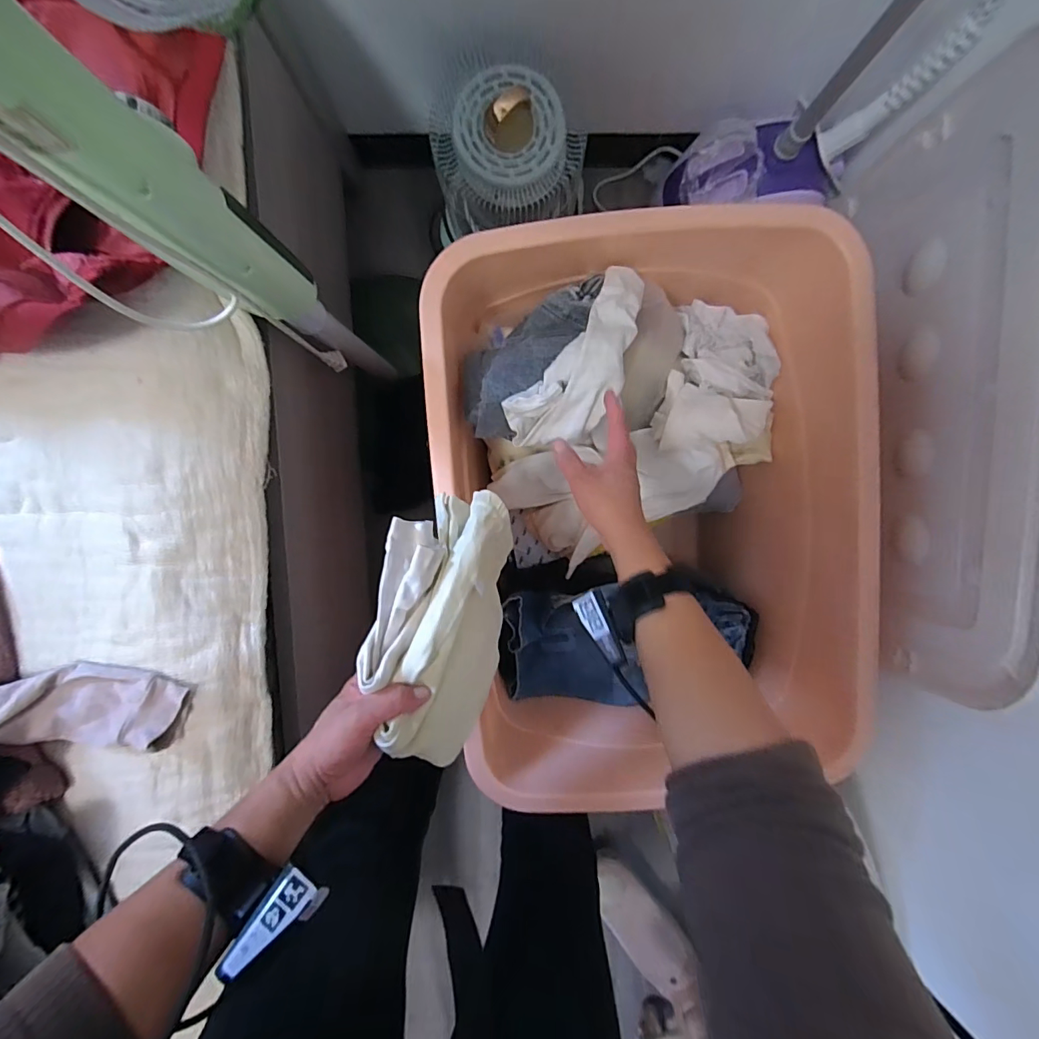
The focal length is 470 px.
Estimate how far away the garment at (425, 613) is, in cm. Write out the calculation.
Endpoints: (475, 492), (408, 757)
Physical size ≈ 27.1 cm
Size in the image = √((475 - 408)² + (757 - 492)²) = 273 px
Distance from the camera = focal length × physical size / size in the image = 470 × 27.1 / 273 = 46.7 cm
